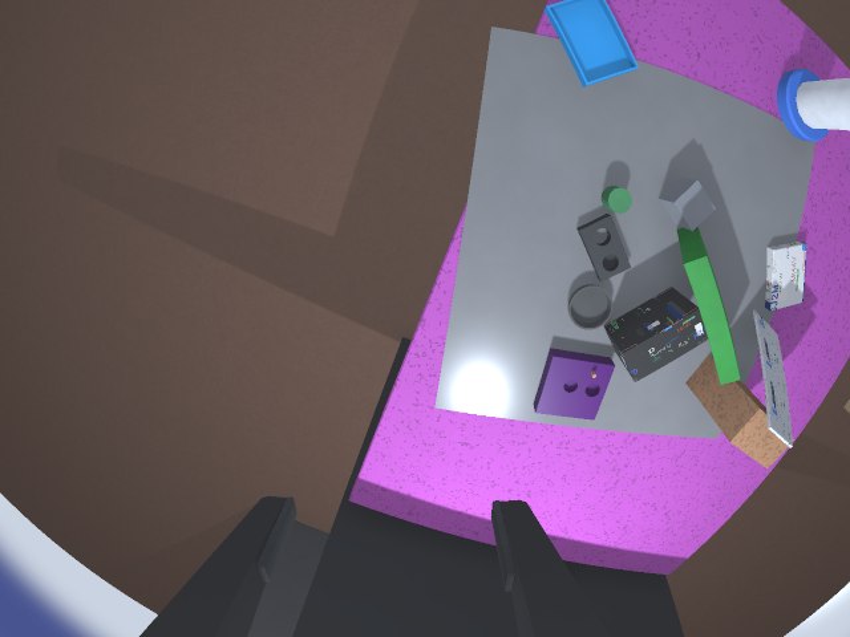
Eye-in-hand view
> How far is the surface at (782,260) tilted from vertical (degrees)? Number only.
90
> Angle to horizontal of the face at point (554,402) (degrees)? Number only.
0
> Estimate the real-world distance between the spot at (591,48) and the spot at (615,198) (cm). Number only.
15.8
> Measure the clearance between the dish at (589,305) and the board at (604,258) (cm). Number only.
0.5
